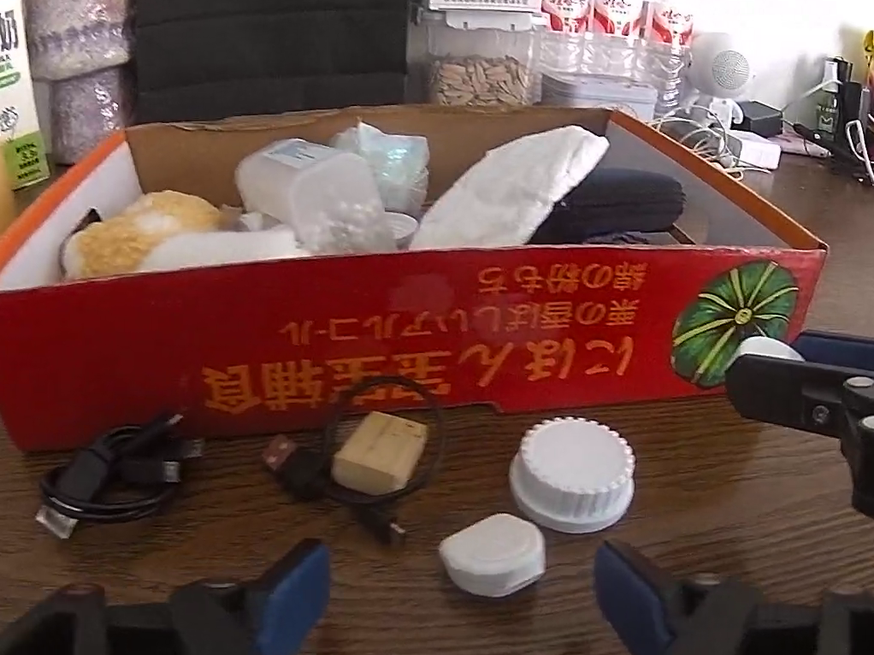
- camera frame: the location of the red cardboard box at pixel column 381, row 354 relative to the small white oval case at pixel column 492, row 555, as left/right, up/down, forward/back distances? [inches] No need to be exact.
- left 1 in, then up 2 in, then forward 1 in
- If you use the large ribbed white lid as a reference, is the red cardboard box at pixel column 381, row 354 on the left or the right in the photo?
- left
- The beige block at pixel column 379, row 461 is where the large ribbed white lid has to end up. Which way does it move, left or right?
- left
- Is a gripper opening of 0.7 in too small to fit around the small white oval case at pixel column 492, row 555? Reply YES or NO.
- YES
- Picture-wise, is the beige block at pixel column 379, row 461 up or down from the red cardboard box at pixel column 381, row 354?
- down
